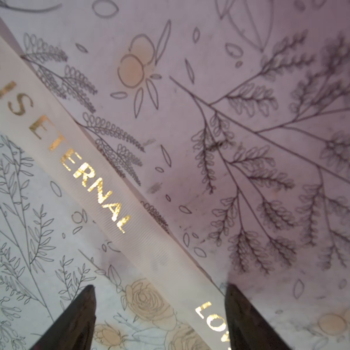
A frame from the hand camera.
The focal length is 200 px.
- In the eye-in-hand camera, how far vertically is the ribbon at [100, 187] from the gripper's approach line in cm?
= up by 4.5
- Work out how far left or right the ribbon at [100, 187] is from the claw. In cm, please.
= left by 2.7
- After going 4 cm forward, am I still short of the ribbon at [100, 187]?
= No
